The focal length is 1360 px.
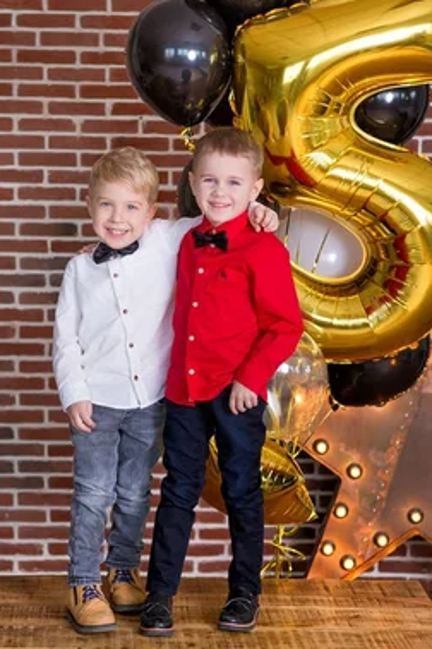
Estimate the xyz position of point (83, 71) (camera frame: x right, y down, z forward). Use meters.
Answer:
(-0.39, -0.75, 4.04)

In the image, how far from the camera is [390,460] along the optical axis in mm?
3981

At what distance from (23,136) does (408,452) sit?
4.84 feet

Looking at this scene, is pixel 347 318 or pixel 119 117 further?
pixel 119 117

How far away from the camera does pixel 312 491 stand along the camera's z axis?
4.19 meters

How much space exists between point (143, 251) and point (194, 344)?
9.1 inches

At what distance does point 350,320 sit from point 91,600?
840 millimetres

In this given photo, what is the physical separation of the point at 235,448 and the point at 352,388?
59 centimetres

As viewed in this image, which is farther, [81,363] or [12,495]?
[12,495]

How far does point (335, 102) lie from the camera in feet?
9.45

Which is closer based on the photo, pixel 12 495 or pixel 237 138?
pixel 237 138

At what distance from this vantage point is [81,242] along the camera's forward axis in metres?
4.06

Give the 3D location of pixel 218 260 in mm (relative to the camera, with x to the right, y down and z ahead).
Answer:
(5, -130, 2758)

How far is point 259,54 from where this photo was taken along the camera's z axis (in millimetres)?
2837

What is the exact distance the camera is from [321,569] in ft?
13.0

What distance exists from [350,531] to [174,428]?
1296 millimetres

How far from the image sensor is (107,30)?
159 inches

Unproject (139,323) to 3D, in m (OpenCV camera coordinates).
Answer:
(-0.16, 0.00, 2.83)

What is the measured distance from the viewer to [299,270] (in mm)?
3075

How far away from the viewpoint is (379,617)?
2913mm

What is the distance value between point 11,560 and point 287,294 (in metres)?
1.81
